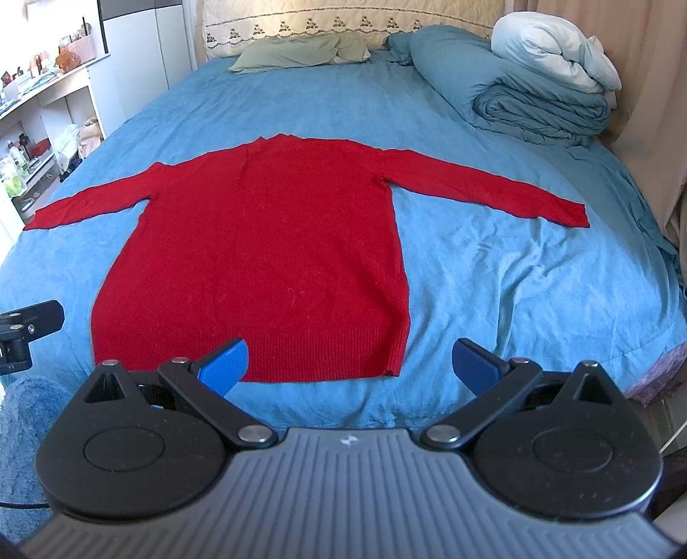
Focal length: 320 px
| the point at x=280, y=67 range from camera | 129 centimetres. |
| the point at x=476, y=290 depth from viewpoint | 43 centimetres. |
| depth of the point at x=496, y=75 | 67 centimetres. |
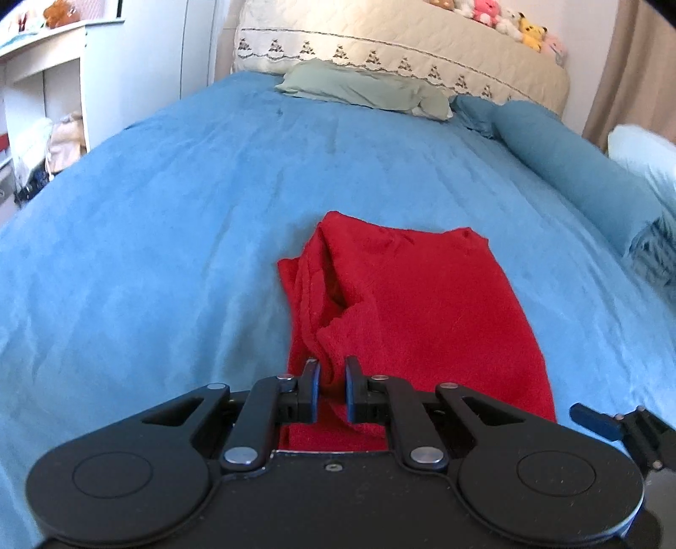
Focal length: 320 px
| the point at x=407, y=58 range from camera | 118 centimetres. |
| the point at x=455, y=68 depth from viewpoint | 119 centimetres. |
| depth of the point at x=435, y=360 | 21 centimetres. |
